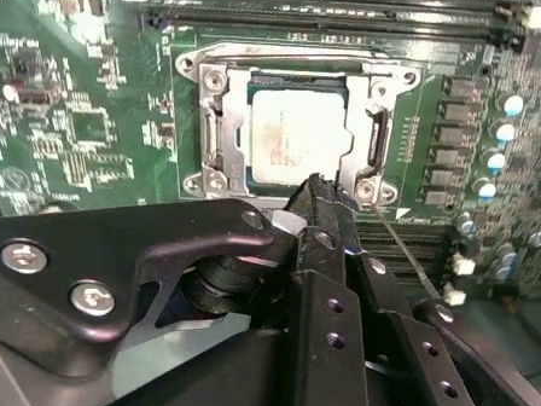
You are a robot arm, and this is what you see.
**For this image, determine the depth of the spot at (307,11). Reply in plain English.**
The camera is 192 millimetres from the spot at (307,11).

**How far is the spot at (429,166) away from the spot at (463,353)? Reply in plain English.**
Just about 134 millimetres.

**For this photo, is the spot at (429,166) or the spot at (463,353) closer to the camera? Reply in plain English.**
The spot at (463,353).

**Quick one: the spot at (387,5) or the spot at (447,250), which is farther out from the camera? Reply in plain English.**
The spot at (447,250), I'd say.

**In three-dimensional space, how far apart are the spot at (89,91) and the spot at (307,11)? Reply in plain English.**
Straight line: 98 millimetres.

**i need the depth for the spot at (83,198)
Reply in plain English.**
237 millimetres or so.

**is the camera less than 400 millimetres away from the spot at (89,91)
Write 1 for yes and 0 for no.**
1

